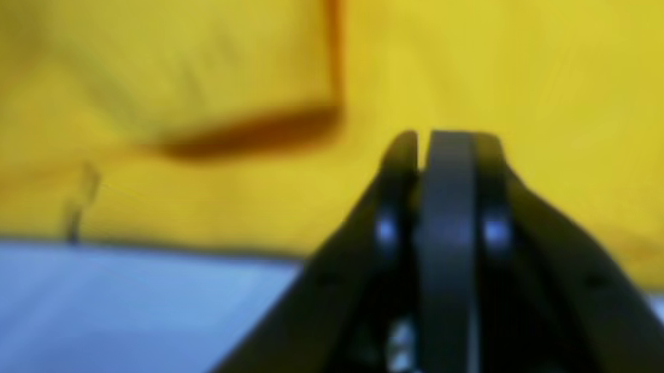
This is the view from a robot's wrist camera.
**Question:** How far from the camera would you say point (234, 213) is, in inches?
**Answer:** about 7 in

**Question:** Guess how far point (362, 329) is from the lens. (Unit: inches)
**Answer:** about 3 in

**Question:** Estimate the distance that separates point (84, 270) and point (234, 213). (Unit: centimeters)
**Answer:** about 5 cm

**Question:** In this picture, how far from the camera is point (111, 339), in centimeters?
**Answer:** about 19 cm

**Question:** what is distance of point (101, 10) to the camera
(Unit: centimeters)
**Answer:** about 19 cm

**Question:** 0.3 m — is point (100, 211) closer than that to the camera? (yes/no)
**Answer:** yes

